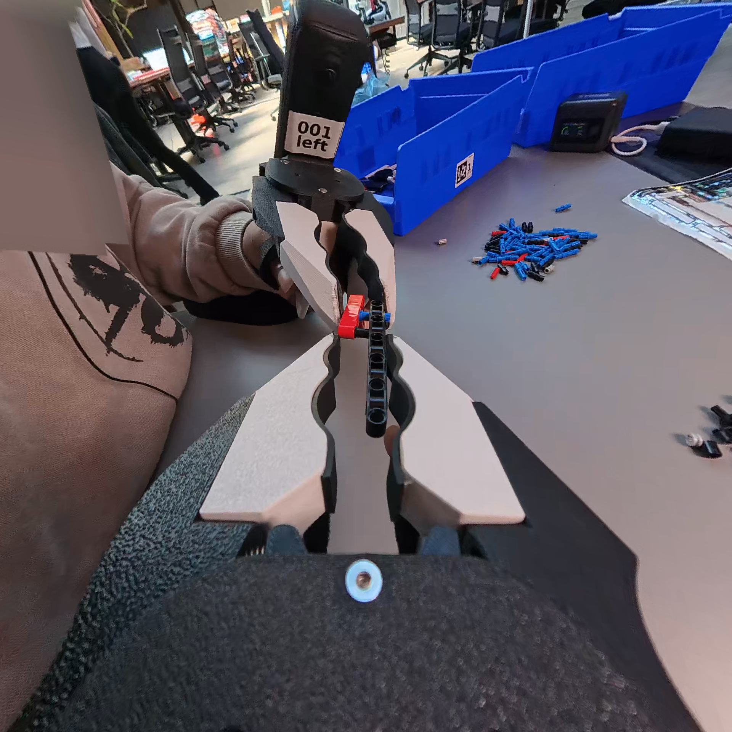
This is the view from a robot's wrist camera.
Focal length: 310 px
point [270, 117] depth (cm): 436.6
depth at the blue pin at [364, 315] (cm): 15.5
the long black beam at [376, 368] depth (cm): 13.0
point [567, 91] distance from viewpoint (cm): 44.2
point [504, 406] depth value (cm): 22.1
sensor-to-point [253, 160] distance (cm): 336.8
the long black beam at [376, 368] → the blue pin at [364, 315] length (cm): 3.6
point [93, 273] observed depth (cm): 24.8
